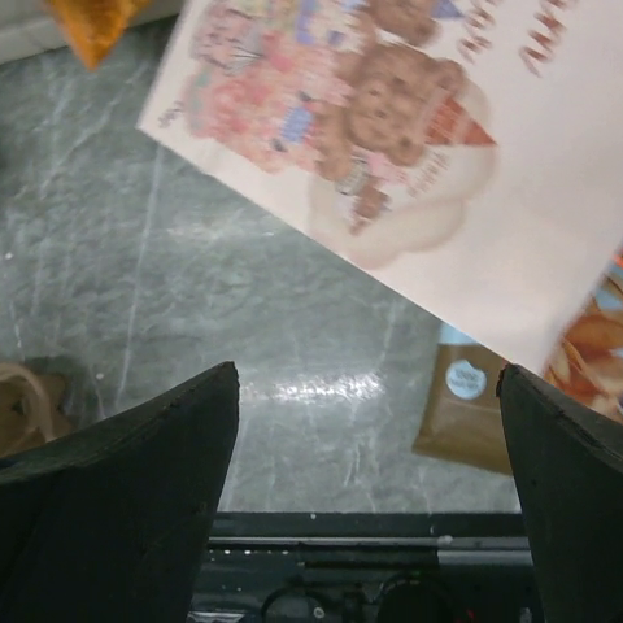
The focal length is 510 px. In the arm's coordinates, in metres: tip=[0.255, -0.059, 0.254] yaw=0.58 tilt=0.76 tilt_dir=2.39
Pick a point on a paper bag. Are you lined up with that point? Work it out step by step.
Paper bag: at (474, 148)
Spot straight below the gripper: (426, 317)
Offset right in the picture ≈ 0.020 m
Offset up in the picture ≈ 0.081 m
Picture right, in the arm's axes = (cos(yaw), sin(yaw)) = (cos(0.58), sin(0.58)) = (0.836, 0.548)
Picture up, in the arm's axes = (-sin(yaw), cos(yaw)) = (-0.548, 0.836)
Move = offset right × picture right + offset up × picture up = 0.020 × (0.836, 0.548) + 0.081 × (-0.548, 0.836) = (-0.028, 0.079) m
New position = tip + move = (0.255, -0.059) + (-0.028, 0.079) = (0.227, 0.020) m
Distance to move = √((-0.028)² + 0.079²) = 0.084 m
Lined up (within 0.02 m)? 0.084 ≥ 0.02, so no
